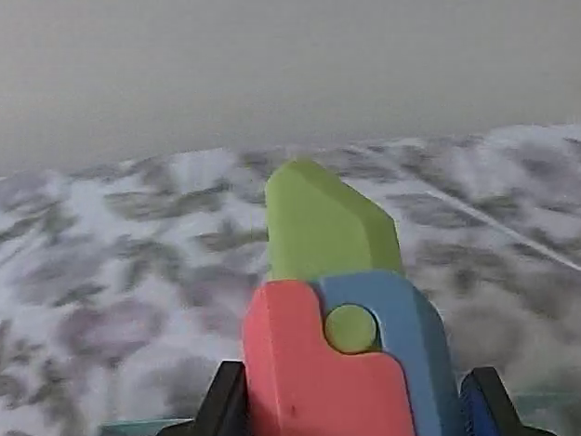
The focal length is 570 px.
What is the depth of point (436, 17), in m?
0.389
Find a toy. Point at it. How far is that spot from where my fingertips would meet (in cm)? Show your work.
Where the fingertips would meet: pixel (355, 385), depth ≈ 12.9 cm
Toy: pixel (353, 396), depth ≈ 10.5 cm
Ahead = object depth - fingertip depth = 10.5 - 12.9 = -2.4 cm
Right of the fingertips ≈ -0.1 cm
Down from the fingertips ≈ -0.5 cm
Distance = √(ahead² + right² + down²) = √((-2.4)² + (-0.1)² + (-0.5)²) = 2.5 cm
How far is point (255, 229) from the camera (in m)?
0.382
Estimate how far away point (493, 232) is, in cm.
36.9
